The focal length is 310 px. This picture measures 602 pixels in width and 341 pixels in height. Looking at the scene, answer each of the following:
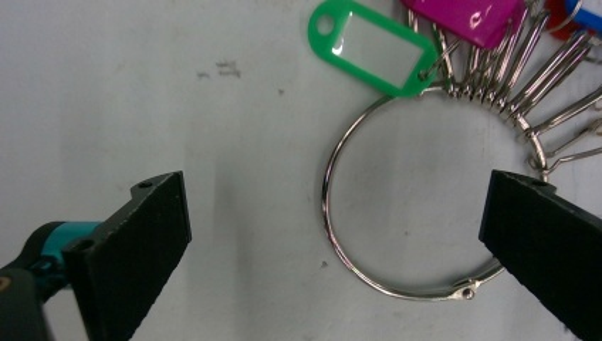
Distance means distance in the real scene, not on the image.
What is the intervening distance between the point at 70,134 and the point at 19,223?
4.0 centimetres

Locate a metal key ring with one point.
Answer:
(327, 206)

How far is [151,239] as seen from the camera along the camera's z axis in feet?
0.23

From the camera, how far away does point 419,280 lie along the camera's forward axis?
0.13 m

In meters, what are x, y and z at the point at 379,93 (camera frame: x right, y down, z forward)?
(0.030, -0.029, 0.118)

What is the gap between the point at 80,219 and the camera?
0.386 feet

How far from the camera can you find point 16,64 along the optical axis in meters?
0.11

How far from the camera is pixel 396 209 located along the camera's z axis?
12.4cm

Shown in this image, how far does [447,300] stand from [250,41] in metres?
0.13

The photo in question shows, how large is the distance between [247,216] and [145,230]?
0.182ft

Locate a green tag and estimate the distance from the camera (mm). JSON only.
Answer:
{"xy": [372, 46], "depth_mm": 108}

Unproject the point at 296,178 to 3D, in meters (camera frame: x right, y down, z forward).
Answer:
(-0.002, 0.003, 0.120)

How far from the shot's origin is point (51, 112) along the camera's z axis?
11.3 cm

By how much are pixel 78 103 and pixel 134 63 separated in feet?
0.08

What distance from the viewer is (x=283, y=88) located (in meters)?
0.12

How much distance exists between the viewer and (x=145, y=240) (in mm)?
67

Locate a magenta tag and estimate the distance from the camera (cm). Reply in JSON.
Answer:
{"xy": [469, 14], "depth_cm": 10.5}
